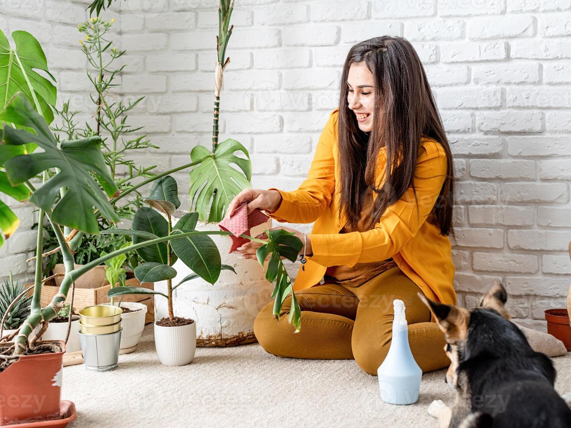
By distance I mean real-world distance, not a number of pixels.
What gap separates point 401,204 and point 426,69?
2.40 feet

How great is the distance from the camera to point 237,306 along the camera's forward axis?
91.8 inches

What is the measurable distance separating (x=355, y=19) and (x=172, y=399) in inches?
65.6

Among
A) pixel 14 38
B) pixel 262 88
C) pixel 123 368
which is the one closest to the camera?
pixel 14 38

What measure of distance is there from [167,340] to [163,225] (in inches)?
16.4

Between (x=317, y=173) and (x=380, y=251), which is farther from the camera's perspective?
(x=317, y=173)

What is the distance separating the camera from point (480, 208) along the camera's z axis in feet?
7.87

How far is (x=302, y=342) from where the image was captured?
2.15 m

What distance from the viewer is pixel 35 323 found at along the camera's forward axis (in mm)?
1513

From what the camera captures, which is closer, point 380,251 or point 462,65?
point 380,251

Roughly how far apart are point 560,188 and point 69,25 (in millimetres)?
2202

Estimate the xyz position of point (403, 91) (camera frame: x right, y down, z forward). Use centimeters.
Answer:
(41, -42, 204)

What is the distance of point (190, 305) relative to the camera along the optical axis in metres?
2.32

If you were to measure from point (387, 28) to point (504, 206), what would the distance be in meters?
0.88

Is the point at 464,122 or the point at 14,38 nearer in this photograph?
the point at 14,38

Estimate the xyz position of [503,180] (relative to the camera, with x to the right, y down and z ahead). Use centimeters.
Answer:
(88, -14, 237)

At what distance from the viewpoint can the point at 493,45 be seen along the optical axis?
2.30 m

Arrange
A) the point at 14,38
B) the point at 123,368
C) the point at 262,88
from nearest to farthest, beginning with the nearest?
1. the point at 14,38
2. the point at 123,368
3. the point at 262,88

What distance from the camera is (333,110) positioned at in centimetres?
252

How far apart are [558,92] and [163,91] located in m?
1.73

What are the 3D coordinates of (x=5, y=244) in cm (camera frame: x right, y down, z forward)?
(-113, 12, 239)

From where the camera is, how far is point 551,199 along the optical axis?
2317mm

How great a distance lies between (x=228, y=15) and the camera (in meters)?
2.30
